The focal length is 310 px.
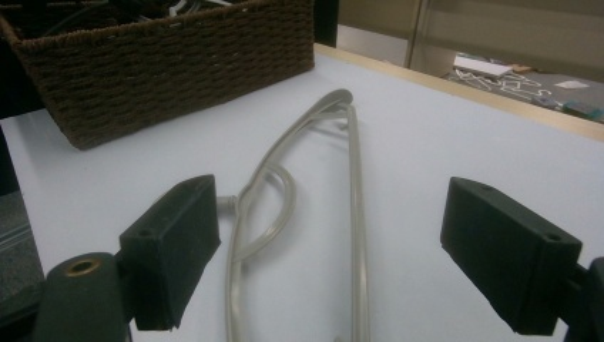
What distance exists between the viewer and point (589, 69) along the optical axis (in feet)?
4.07

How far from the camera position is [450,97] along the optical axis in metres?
0.43

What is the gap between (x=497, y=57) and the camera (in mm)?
1456

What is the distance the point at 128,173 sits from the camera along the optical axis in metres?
0.32

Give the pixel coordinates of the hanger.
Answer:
(352, 214)

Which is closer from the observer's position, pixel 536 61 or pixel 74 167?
pixel 74 167

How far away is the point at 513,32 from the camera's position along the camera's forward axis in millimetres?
1359

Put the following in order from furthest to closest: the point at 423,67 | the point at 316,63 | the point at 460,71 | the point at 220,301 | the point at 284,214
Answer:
the point at 460,71
the point at 423,67
the point at 316,63
the point at 284,214
the point at 220,301

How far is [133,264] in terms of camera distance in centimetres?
6.7

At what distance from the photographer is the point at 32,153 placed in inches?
13.96

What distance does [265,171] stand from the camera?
0.30 metres

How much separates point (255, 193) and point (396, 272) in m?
0.14

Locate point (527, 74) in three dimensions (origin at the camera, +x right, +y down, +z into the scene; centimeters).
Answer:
(155.1, -66.5, 209.4)

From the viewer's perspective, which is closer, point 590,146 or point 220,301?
point 220,301

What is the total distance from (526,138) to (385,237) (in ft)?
0.76

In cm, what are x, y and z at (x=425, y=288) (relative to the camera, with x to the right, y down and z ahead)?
(8.6, 8.1, 21.3)

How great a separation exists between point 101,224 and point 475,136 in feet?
1.30

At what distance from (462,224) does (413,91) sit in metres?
0.41
